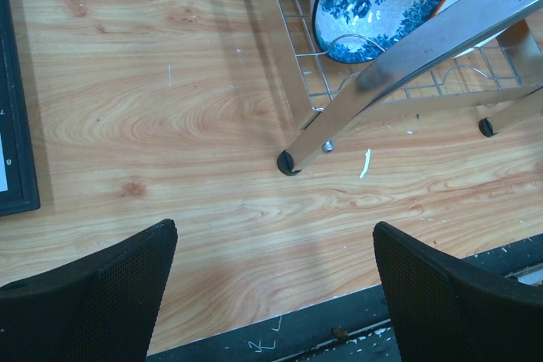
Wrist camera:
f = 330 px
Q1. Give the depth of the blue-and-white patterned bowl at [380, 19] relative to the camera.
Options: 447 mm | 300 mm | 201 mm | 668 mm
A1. 300 mm

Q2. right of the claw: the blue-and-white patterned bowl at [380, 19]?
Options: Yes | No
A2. Yes

